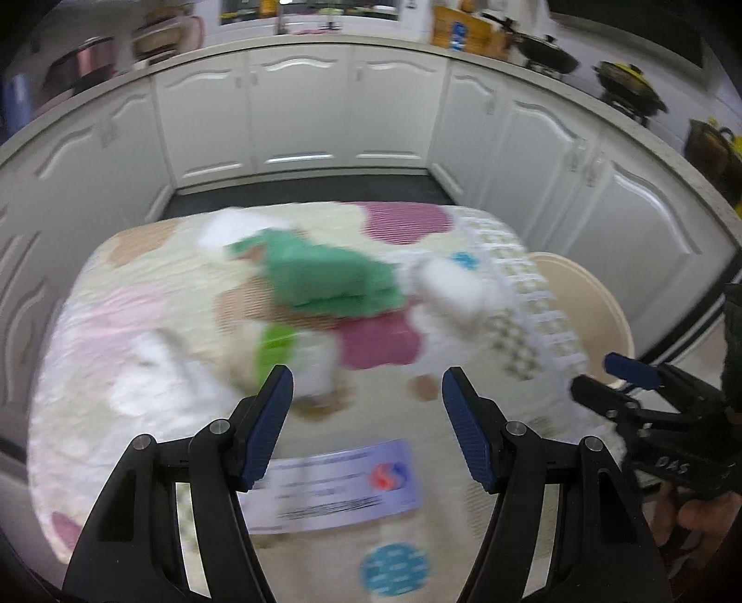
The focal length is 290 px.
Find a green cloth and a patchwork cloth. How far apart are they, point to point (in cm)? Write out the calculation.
Green cloth: pixel (315, 279), depth ≈ 19.6 cm
Patchwork cloth: pixel (150, 277), depth ≈ 23.6 cm
Gap in the image plane ≈ 19.1 cm
Depth gap = 23.6 − 19.6 = 4.0 cm
Total distance = √(gap in the image plane² + depth gap²) = √(19.1² + 4.0²) = 19.5 cm
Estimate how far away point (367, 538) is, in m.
0.129
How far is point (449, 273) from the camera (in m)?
0.225
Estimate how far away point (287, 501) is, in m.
0.125
